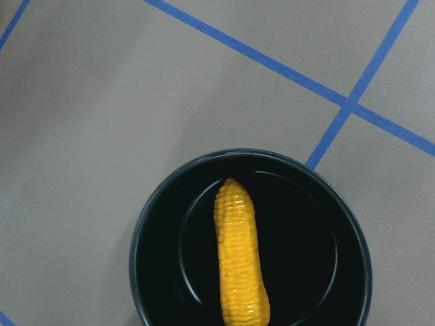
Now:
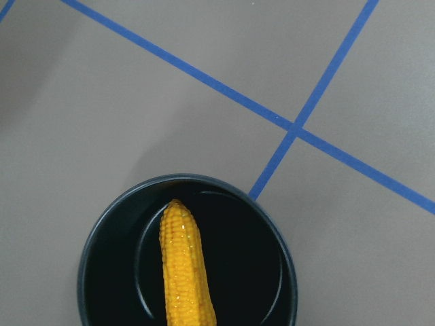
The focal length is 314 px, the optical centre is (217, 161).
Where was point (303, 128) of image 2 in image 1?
[358, 103]
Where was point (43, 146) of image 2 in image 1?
[81, 125]
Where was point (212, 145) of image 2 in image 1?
[259, 122]
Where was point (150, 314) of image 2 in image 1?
[196, 296]
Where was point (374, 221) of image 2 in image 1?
out of view
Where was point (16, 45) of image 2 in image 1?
[50, 22]
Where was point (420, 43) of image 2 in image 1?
out of view
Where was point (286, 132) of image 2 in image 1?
[340, 107]
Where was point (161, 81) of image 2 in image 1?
[203, 56]
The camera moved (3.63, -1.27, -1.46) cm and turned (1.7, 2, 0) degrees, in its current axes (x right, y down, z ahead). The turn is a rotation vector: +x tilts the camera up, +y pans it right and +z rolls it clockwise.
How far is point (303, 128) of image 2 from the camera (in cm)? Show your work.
Match in image 1: (358, 103)
Lens distortion: small
Without the rotation = (358, 103) rotated by (-1.7, -2, 0) degrees = (344, 113)
Shift in x = 344 - 303 = 41 px
Pixels from centre = 344 - 217 = 127 px
Depth = (focal length · move right - pixels from centre · move ahead) / shift = (314 · 3.63 - 127 · (-1.46)) / 41 = (1139.82 - (-185.42)) / 41 = 1325.24 / 41 = 32.3 cm
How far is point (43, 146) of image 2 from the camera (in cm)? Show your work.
Match in image 1: (81, 125)
Lens distortion: small
Without the rotation = (81, 125) rotated by (-1.7, -2, 0) degrees = (68, 134)
Shift in x = 68 - 43 = 25 px
Pixels from centre = 68 - 217 = -149 px
Depth = (focal length · move right - pixels from centre · move ahead) / shift = (314 · 3.63 - (-149) · (-1.46)) / 25 = (1139.82 - 217.54) / 25 = 922.28 / 25 = 36.9 cm
